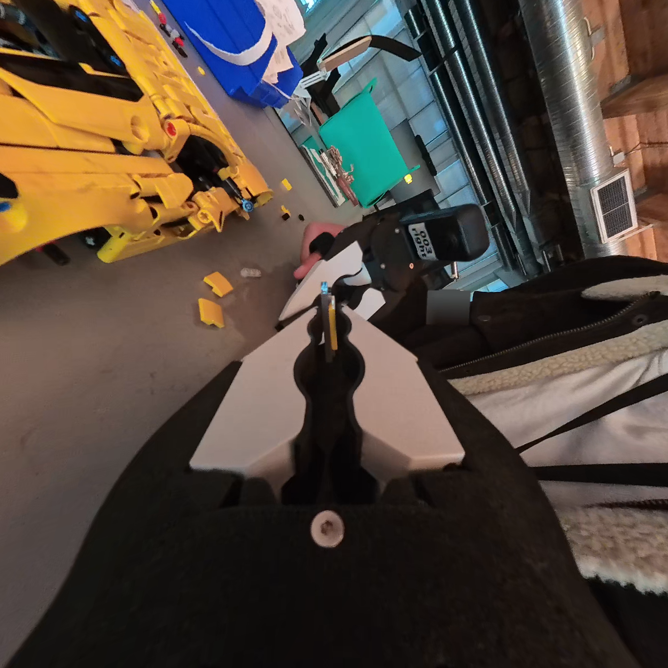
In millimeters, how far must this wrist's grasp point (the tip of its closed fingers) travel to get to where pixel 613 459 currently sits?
262

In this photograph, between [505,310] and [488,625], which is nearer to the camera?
[488,625]

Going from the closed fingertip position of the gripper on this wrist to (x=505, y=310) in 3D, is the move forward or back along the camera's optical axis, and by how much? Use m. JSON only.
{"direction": "forward", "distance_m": 0.195}

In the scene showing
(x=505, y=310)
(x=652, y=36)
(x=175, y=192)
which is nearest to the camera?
(x=175, y=192)

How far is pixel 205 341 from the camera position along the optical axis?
173 mm

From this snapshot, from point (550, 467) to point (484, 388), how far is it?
93mm

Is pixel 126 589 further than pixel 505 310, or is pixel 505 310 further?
pixel 505 310

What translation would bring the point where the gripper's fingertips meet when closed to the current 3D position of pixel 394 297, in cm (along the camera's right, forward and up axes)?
(6.3, 14.1, 2.4)

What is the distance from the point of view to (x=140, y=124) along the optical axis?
0.121m

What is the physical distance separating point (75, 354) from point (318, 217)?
51.0 cm

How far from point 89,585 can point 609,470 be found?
0.998ft

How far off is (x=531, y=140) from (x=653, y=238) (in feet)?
7.334

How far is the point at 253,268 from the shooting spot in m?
0.259

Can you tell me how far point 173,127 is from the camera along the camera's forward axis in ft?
0.440

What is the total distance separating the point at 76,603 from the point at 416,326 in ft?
1.231

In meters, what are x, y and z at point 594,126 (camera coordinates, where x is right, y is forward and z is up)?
(2.551, 2.749, 2.032)

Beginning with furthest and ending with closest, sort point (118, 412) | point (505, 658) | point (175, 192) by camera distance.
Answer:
point (175, 192) > point (118, 412) > point (505, 658)

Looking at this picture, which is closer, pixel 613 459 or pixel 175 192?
pixel 175 192

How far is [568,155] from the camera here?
302.3 centimetres

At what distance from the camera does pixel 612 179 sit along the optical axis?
9.369 ft

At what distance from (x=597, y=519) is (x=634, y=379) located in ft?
0.551

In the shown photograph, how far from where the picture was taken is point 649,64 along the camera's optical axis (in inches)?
105.48

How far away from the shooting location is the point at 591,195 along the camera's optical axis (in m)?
2.974

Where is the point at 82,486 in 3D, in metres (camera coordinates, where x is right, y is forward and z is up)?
(-0.087, 0.097, -0.053)

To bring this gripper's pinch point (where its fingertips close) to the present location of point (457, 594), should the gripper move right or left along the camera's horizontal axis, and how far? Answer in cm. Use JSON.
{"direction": "right", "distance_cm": 1.9}

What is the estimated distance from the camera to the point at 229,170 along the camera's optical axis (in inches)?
8.10

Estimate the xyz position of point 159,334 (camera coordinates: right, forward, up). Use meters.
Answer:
(-0.093, 0.149, 0.000)
